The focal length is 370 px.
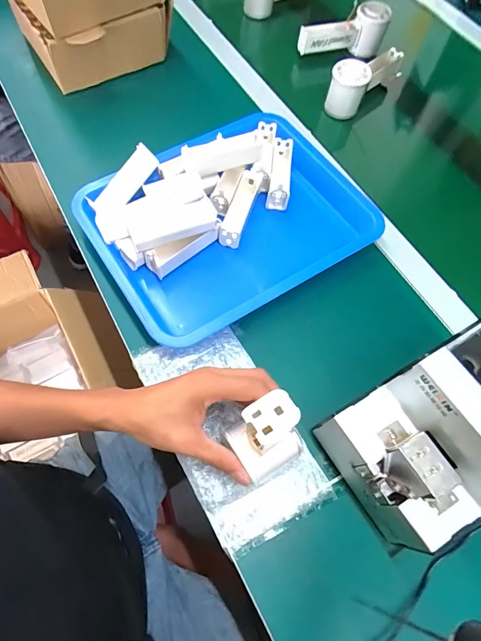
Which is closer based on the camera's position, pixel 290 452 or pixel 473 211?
pixel 290 452

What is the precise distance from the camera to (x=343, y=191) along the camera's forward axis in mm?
516

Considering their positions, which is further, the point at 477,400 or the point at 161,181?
the point at 161,181

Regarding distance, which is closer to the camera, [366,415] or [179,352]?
[366,415]

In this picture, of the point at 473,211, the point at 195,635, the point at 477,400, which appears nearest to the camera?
the point at 477,400

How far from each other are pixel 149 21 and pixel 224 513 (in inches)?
28.11

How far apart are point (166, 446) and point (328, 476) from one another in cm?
17.2

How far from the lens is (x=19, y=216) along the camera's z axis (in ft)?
4.214

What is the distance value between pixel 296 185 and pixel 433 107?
77.0 centimetres

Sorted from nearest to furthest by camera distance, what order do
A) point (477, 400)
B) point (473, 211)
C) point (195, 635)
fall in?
point (477, 400), point (195, 635), point (473, 211)

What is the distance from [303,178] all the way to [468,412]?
14.72 inches

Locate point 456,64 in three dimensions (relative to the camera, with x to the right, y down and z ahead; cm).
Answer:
(50.8, -60.6, 96.7)

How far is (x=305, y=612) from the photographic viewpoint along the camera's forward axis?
324mm

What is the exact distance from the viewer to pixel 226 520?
340mm

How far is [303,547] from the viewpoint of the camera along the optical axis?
342mm

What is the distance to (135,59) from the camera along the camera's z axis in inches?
24.64

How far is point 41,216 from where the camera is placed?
1.276 meters

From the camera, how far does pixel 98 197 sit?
1.490ft

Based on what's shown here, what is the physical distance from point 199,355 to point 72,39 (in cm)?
49.0

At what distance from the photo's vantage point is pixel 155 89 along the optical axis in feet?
2.216

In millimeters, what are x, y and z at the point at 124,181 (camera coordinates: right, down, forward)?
(-148, -173, 464)

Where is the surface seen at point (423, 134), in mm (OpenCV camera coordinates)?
(498, -508, 1099)

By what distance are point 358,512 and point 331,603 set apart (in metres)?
0.084
